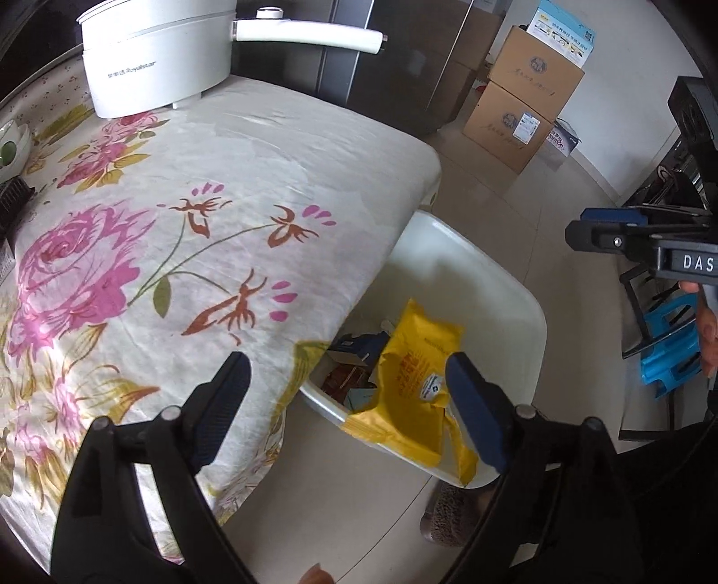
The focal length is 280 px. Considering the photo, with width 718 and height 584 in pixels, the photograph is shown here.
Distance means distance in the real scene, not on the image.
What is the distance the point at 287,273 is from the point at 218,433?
0.101m

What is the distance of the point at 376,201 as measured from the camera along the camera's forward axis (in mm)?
207

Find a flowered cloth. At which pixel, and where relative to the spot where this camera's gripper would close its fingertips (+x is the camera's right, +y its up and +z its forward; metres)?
(225, 180), offset (-0.095, 0.114, 0.059)

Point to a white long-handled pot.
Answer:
(153, 68)

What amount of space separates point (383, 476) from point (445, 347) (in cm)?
33.7

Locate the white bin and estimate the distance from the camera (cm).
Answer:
(494,288), 28.6 cm

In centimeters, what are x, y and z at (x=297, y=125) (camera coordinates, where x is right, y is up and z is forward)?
(-5.1, 16.2, 24.8)

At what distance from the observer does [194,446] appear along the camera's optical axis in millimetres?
60

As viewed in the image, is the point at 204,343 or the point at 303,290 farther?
the point at 303,290

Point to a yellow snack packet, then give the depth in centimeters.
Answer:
(413, 382), 16.7 centimeters

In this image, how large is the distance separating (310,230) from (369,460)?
1.256ft

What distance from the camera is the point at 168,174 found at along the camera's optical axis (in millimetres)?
183

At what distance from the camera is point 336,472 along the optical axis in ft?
1.180

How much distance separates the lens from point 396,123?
593mm

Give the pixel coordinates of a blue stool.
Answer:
(669,355)

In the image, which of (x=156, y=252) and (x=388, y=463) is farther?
(x=388, y=463)

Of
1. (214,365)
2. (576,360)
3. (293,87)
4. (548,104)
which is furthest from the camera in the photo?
(548,104)

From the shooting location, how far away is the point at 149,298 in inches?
5.18

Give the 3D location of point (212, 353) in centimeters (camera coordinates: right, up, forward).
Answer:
(-6.9, -3.6, 12.6)

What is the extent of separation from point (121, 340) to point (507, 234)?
35.06 inches

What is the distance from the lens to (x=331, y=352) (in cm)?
42.2

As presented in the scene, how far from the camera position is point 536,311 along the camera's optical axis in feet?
0.850
